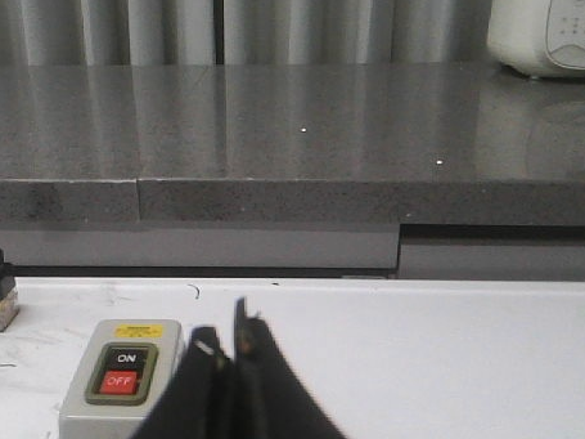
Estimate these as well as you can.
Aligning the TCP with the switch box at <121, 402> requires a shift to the left.
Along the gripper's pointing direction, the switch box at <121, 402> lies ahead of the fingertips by 6.9 in.
